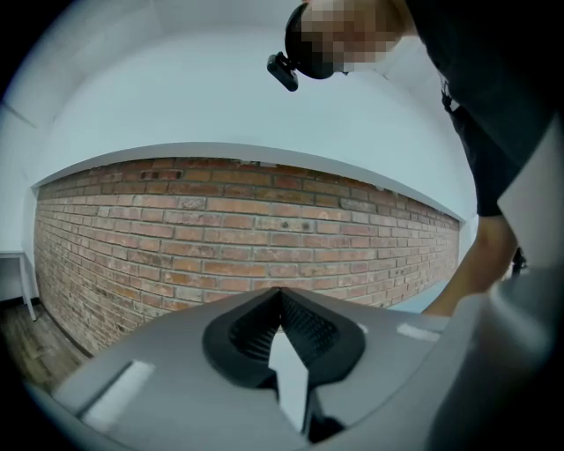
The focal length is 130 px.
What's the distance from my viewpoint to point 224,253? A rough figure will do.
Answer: 17 in.
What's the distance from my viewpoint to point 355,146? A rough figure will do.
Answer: 17 in.
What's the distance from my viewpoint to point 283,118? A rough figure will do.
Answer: 14 in.
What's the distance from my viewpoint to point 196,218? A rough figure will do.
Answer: 16 in.
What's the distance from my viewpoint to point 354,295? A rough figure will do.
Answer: 21 in.
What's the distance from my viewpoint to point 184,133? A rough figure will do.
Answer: 12 in.
